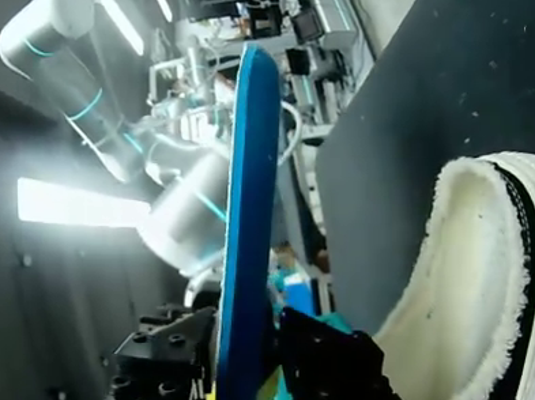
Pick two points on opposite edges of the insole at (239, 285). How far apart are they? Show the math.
Real size ≈ 1.2 cm
Endpoints: (221, 285), (266, 287)
Apparent size = √((266 - 221)² + (287 - 285)²) = 45 px
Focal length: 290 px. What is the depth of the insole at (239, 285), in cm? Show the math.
Depth = focal length × real size / apparent size = 290 × 1.2 / 45 = 7.7 cm
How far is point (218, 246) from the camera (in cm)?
36.6
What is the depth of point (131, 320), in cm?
402.9
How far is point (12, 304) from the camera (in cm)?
198.2
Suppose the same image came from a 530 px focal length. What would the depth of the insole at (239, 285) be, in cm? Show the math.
Depth = focal length × real size / apparent size = 530 × 1.2 / 45 = 14.1 cm
